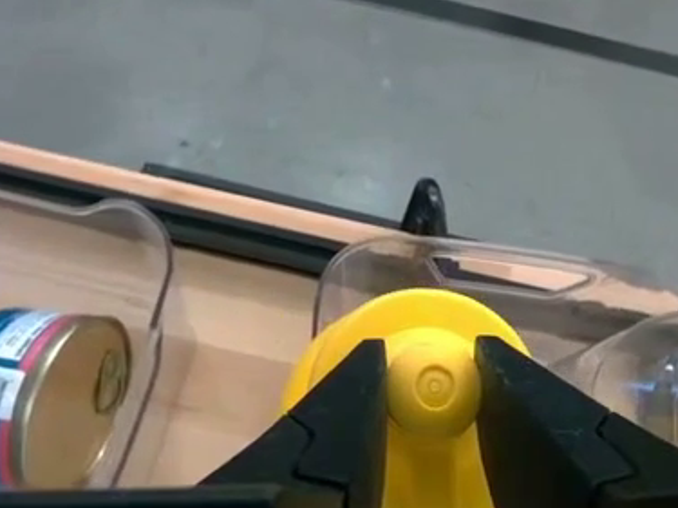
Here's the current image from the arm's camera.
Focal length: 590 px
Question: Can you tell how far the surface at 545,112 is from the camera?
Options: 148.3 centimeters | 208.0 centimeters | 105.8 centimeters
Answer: 148.3 centimeters

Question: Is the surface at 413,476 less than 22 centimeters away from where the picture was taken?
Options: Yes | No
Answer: Yes

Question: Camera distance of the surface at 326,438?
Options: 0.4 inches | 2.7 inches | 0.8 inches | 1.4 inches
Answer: 2.7 inches

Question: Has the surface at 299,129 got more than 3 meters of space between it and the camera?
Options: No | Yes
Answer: No

